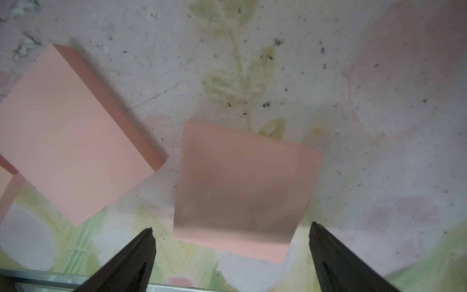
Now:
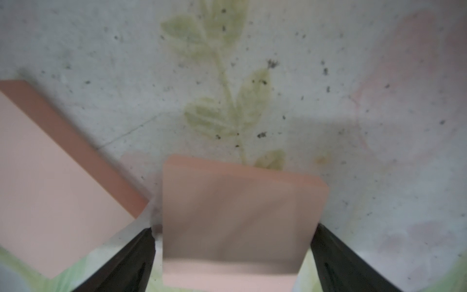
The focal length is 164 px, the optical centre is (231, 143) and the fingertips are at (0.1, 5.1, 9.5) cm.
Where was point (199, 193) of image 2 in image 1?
[210, 151]
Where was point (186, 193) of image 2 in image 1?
[199, 151]
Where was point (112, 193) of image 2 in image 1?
[137, 148]
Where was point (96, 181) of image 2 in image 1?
[125, 136]
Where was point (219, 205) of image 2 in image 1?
[227, 164]
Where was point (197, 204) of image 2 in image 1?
[208, 162]
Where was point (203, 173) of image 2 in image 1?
[215, 134]
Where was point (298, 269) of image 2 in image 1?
[291, 236]
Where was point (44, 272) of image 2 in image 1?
[70, 217]
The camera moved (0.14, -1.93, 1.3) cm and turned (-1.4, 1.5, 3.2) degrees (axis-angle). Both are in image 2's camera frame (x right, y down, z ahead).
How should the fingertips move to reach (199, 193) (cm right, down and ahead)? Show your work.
Same point in image 1: (210, 151)
Lens distortion: small, but non-square pixels can throw off triangulation
Depth ≈ 7.8 cm
Right of the camera ≈ -1.5 cm
Down from the camera ≈ 2.2 cm
From the fingertips = (right, down, depth) − fingertips = (-1.5, 2.2, 7.8) − (0.1, 5.1, 9.5) = (-1.6, -2.9, -1.7) cm
Between the fingers? no
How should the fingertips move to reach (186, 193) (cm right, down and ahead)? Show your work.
Same point in image 1: (199, 151)
Lens distortion: small
Without the rotation = (199, 151) rotated by (1.4, -1.5, -3.2) degrees = (195, 149)
Shift in y = 149 − 193 = -44 px
Pixels from centre = 149 − 143 = 6 px
Depth = (focal length × move down − pixels from centre × move ahead) / shift = (164 × (-1.93) − 6 × 1.3) / (-44) = (-316.52 − 7.8) / (-44) = -324.32 / (-44) = 7.4 cm
Right of the camera ≈ -2.0 cm
Down from the camera ≈ 2.1 cm
From the fingertips = (right, down, depth) − fingertips = (-2.0, 2.1, 7.4) − (0.1, 5.1, 9.5) = (-2.1, -3.0, -2.1) cm
Between the fingers? no
